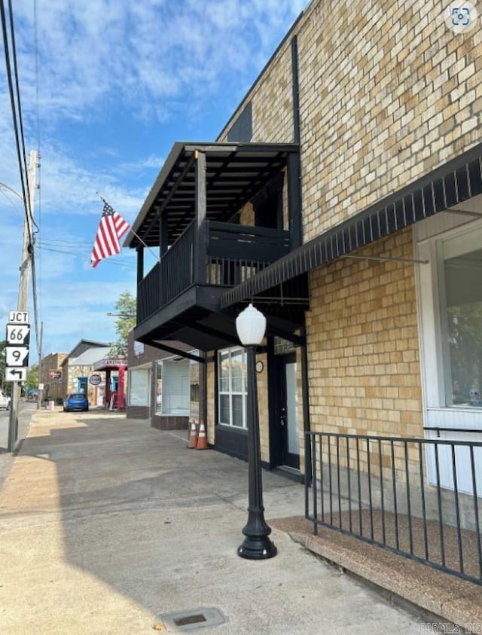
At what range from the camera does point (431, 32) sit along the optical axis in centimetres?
550

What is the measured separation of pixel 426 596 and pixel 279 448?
19.0ft

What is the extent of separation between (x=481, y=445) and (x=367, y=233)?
6.12 feet

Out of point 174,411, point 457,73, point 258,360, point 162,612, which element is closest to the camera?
point 162,612

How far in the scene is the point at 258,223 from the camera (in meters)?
10.1

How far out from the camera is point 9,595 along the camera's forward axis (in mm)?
4035

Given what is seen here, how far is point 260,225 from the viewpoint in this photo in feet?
33.2

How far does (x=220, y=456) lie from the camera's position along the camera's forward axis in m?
11.4

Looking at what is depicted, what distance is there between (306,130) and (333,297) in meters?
2.88

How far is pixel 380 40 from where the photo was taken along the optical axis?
633 centimetres

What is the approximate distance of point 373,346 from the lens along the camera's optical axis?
634 centimetres

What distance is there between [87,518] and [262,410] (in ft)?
13.2

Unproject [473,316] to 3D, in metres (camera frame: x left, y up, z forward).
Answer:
(-2.37, 0.01, 5.16)

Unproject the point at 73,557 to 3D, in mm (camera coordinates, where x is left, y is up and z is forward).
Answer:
(1620, -2323, 4879)

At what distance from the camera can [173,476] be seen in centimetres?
895

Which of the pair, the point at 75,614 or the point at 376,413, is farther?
the point at 376,413

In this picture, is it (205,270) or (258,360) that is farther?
(258,360)

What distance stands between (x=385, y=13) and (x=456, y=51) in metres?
1.56

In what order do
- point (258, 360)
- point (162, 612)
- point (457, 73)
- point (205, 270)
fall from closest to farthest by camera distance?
point (162, 612)
point (457, 73)
point (205, 270)
point (258, 360)

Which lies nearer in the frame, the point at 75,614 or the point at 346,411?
the point at 75,614

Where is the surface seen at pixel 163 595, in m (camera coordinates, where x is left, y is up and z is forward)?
(0.61, -2.17, 3.94)

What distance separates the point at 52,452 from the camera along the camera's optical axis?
12.8m

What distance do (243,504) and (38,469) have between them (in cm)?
527
